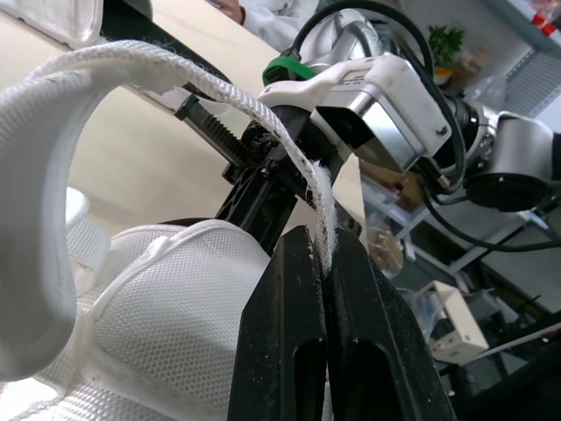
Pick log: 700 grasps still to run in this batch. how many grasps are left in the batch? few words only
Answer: 700 grasps left
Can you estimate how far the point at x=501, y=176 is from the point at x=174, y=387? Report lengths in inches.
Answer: Approx. 11.2 inches
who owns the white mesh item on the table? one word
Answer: Unknown
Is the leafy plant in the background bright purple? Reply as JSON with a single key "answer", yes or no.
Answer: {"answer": "no"}
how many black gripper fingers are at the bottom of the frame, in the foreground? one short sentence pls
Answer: There are two black gripper fingers in the foreground.
